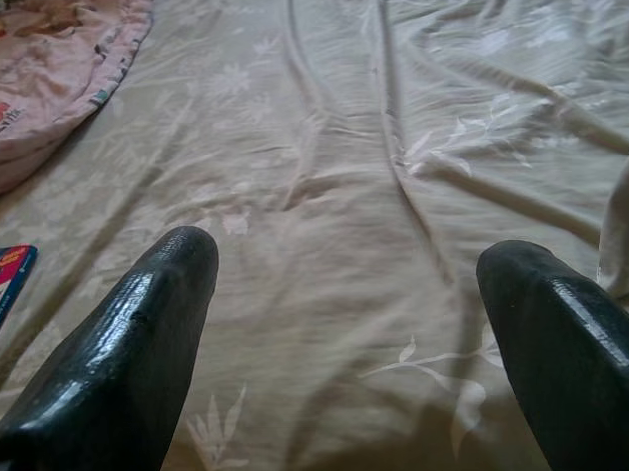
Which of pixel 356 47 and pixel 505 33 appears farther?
pixel 356 47

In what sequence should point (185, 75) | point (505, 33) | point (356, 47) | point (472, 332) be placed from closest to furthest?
point (472, 332)
point (505, 33)
point (356, 47)
point (185, 75)

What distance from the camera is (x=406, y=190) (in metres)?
0.393

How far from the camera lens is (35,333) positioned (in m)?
0.413

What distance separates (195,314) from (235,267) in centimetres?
31.4

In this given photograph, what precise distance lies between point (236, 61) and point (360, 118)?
0.294 meters

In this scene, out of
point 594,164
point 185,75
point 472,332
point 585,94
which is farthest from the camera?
point 185,75

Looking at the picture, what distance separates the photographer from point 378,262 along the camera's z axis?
35.5 centimetres

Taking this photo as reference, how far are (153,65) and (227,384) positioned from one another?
2.080 ft

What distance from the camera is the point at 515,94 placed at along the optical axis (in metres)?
0.438

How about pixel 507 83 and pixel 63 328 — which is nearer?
pixel 63 328

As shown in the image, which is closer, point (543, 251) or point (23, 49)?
point (543, 251)

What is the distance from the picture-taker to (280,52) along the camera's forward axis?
2.105 ft

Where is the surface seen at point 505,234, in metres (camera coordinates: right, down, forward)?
(0.162, -0.001, 0.338)

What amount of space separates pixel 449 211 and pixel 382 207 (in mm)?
63

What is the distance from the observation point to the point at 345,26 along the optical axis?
63.7 cm

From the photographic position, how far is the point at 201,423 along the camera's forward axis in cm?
31.9

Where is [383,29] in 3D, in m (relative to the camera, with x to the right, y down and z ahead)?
(0.104, -0.314, 0.602)

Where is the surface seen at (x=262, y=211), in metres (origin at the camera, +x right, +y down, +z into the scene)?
(-0.057, -0.026, 0.434)

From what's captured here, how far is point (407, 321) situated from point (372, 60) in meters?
0.401

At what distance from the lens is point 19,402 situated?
0.053 m

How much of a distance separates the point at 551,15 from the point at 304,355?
1.768 feet

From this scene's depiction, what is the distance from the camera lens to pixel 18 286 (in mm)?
458
